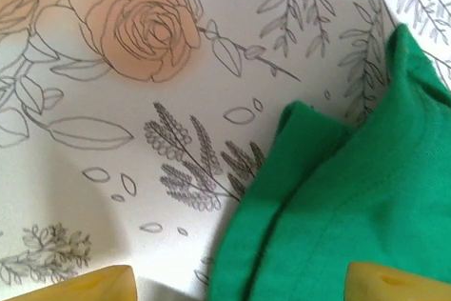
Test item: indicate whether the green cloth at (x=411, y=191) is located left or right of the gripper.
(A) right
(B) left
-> A
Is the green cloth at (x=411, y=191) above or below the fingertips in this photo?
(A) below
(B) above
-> B
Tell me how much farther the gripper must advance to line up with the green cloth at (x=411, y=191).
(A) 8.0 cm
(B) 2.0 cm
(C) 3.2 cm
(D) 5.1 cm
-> C
